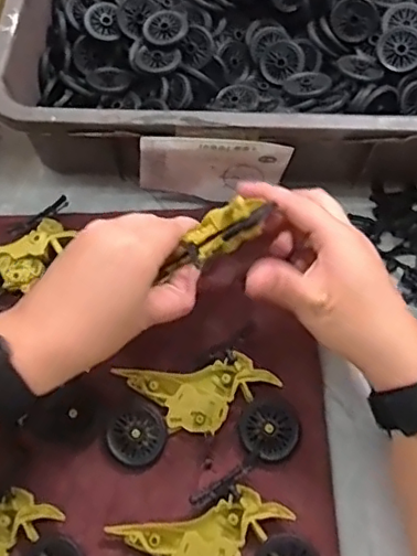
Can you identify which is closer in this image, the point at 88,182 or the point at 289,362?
the point at 289,362

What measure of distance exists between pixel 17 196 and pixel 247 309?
0.206m

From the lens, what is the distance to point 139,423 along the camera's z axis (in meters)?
0.415

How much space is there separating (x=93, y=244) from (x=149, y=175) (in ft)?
0.415

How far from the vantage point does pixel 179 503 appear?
0.404 metres

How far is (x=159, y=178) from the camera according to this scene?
0.456 m

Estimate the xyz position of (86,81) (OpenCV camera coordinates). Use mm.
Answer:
(-101, -164, 491)

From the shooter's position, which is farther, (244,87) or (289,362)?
(244,87)

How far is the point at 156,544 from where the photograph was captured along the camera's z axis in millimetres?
390

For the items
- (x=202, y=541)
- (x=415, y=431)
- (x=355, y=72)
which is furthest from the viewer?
(x=355, y=72)

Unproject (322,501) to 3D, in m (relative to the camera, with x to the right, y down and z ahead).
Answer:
(0.069, 0.134, 0.407)

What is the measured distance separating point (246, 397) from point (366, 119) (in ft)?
0.649

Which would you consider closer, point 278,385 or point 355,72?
point 278,385

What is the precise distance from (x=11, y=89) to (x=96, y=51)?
103mm

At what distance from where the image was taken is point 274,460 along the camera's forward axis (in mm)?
410

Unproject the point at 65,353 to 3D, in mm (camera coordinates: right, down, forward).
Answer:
(-77, 39, 338)

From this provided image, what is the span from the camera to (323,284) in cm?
35.9

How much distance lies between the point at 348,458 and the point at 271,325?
3.75 inches

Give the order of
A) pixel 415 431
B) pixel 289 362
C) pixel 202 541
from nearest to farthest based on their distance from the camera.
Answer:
pixel 415 431 < pixel 202 541 < pixel 289 362

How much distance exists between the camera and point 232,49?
1.669 feet

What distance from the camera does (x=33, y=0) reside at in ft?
1.496

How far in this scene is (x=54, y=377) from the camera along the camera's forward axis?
0.340 meters

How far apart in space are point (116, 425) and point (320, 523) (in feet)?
0.450
